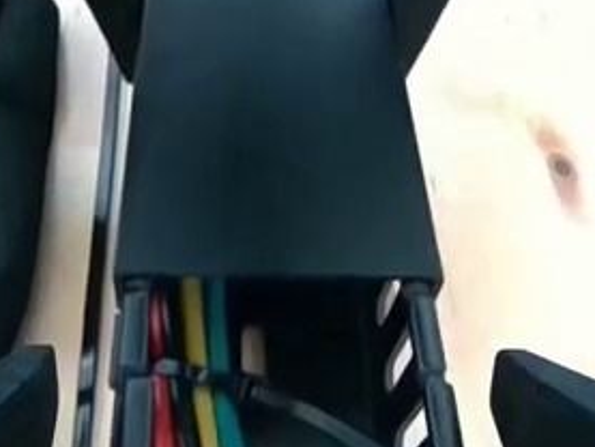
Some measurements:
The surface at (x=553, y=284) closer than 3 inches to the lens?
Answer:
no
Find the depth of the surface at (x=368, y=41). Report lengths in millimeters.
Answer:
131 millimeters
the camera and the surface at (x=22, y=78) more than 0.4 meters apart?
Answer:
no
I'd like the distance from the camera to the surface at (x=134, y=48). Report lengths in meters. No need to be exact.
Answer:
0.14 meters
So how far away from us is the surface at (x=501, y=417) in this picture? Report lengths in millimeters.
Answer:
107 millimeters
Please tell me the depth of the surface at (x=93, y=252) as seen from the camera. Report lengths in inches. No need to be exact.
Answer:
6 inches
